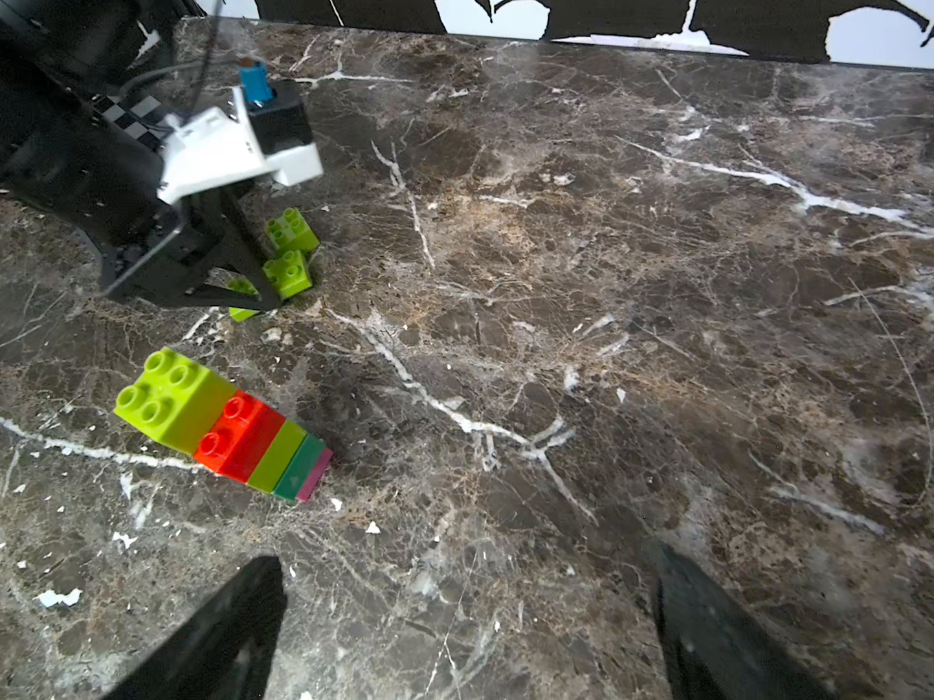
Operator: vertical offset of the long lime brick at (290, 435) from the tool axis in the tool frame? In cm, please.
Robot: Move the gripper 5.7cm down.
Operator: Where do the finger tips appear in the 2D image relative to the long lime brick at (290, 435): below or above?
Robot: In the 2D image, the finger tips are below the long lime brick at (290, 435).
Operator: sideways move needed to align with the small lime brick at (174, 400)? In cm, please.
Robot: About 12.0cm to the left, I think.
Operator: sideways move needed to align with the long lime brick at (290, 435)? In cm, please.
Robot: About 8.9cm to the left, I think.
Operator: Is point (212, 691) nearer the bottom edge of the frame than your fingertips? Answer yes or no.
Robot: Yes.
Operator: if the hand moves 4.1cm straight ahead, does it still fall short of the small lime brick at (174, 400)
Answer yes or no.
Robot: Yes.
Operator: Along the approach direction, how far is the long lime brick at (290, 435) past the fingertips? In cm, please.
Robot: I'd say 10.9cm.
